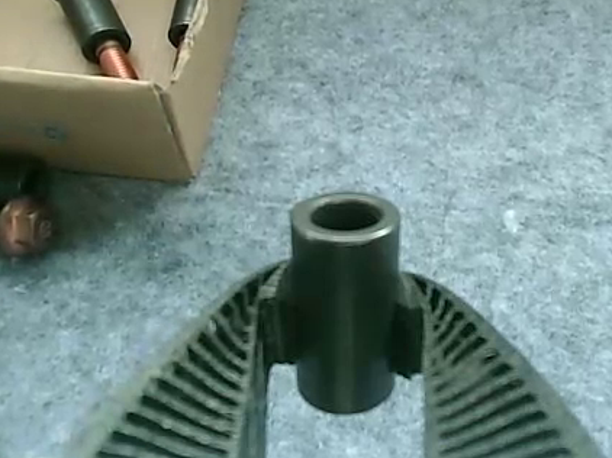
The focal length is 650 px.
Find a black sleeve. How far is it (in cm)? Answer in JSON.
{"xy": [342, 318], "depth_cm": 10.2}
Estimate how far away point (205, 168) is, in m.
0.229
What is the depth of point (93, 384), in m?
0.188
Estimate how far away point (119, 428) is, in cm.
7.8
